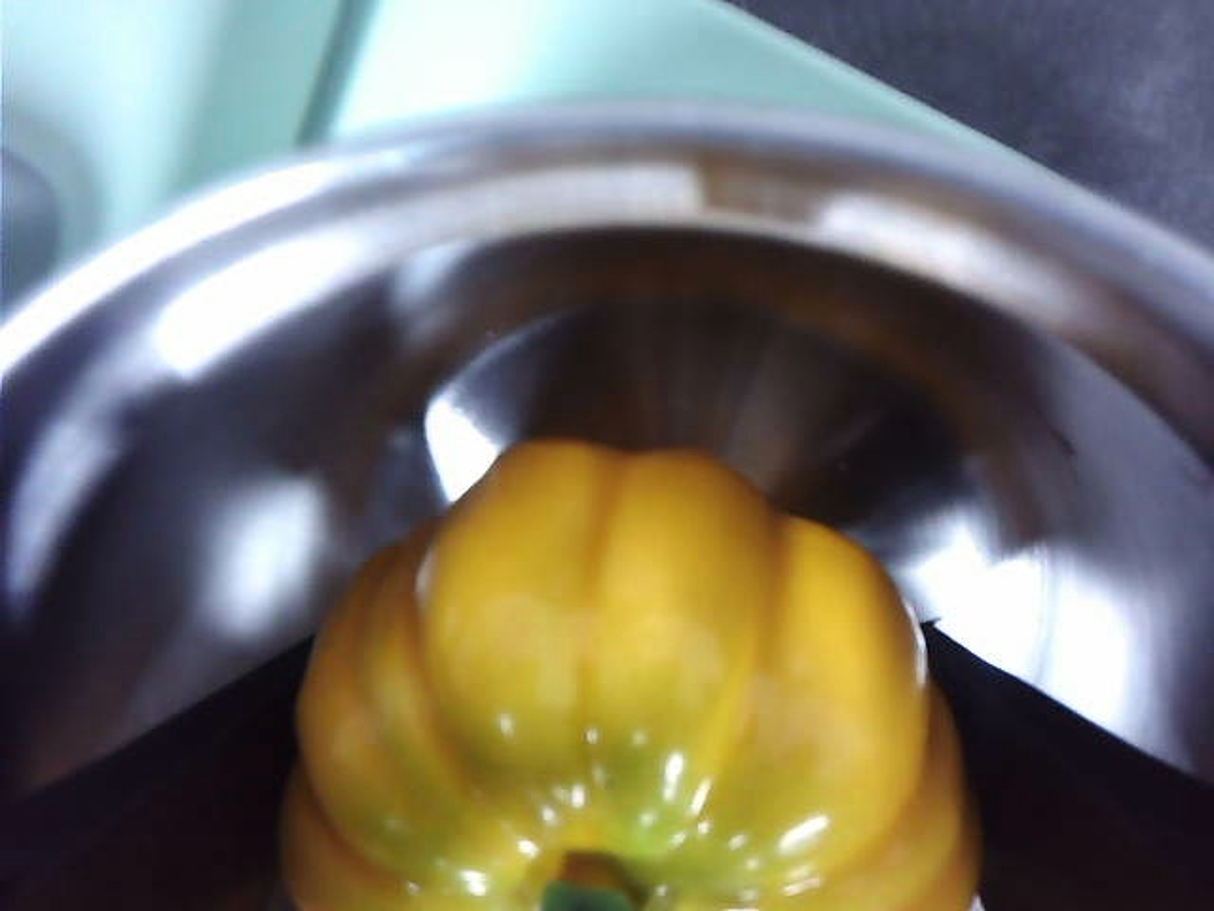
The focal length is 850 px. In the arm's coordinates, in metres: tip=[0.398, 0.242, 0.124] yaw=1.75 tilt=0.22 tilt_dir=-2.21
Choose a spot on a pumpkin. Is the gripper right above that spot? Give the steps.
Pumpkin: at (626, 703)
Where the gripper would land: (629, 658)
Error right in the image ~ 0.006 m
Error up in the image ~ 0.019 m, ignoring height (the point only appears below the landing spot because of the viewpoint)
Image right, in the arm's axes = (cos(yaw), sin(yaw)) = (cos(1.75), sin(1.75)) = (-0.178, 0.984)
Image up, in the arm's axes = (-sin(yaw), cos(yaw)) = (-0.984, -0.178)
Move = error right * image right + error up * image up = 0.006 * (-0.178, 0.984) + 0.019 * (-0.984, -0.178) = (-0.020, 0.003) m
Goal = tip + move = (0.398, 0.242) + (-0.020, 0.003) = (0.378, 0.245) m
Distance to move = sqrt((-0.020)**2 + 0.003**2) = 0.02022 m
Lined up (within 0.02 m)? 0.02022 >= 0.02, so no
